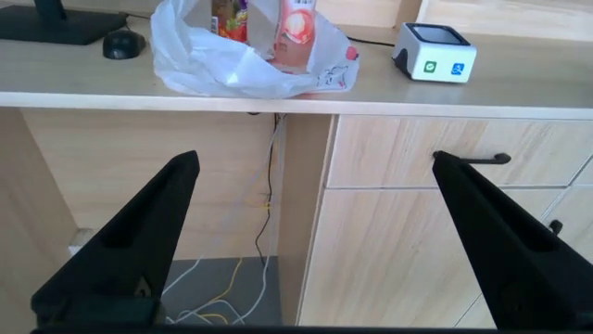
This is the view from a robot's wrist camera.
Prompt: Guess how far the spot at pixel column 309, row 155 is from the lens. I need it in mm. No need to be exact. Say it as you would aloud.
Response: five hundred eighty millimetres

Prompt: Guess how far the spot at pixel column 209, row 141 is from the lens. I need it in mm. No need to be exact. Say it as you would aloud.
Response: nine hundred fifty-three millimetres

Prompt: Guess how far the spot at pixel column 142, row 134 is from the lens. I need it in mm. No need to be exact. Say it as you would aloud.
Response: nine hundred eighteen millimetres

Prompt: Guess how far the spot at pixel column 206, row 45 is from the lens. I need it in mm. No need to be exact. Say it as you would aloud.
Response: two hundred ninety-two millimetres

Prompt: Guess how far the spot at pixel column 127, row 97 is from the lens. I need it in mm. No need to be exact. Say it as you would aloud.
Response: three hundred seventy-one millimetres

